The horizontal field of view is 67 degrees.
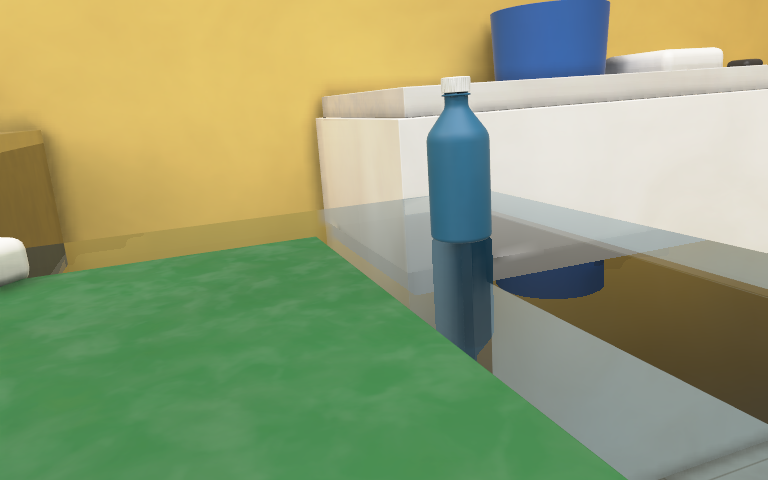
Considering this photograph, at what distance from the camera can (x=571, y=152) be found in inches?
42.02

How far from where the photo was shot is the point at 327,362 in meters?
0.36

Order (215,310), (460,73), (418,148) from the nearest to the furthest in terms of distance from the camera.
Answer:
(215,310), (418,148), (460,73)

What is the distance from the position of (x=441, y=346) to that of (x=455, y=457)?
0.387 feet

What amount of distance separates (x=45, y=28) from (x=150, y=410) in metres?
1.19

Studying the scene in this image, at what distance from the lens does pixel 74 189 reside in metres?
1.28

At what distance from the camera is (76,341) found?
42.1 centimetres

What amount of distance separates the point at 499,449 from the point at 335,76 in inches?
50.85

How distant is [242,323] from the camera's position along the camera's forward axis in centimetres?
43.4

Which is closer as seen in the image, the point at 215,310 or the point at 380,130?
the point at 215,310

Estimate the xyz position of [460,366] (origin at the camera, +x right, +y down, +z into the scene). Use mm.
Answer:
(45, 74, 341)

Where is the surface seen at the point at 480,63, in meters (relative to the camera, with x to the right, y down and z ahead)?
(0.260, -0.476, 1.569)

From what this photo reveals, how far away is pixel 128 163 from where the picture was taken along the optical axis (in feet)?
4.31

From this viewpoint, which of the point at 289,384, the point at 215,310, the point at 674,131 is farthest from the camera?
the point at 674,131

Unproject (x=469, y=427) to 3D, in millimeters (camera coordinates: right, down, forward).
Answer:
(41, 90, 278)

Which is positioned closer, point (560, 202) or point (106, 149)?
point (560, 202)

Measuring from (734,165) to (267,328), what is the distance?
1.16 m

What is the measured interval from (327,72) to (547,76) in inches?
20.66

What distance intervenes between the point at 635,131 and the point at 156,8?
1.03 metres

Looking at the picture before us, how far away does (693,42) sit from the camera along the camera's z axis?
1807 mm

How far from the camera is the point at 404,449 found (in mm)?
264

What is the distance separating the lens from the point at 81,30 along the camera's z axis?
123.2 centimetres

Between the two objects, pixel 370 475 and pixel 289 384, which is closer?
pixel 370 475
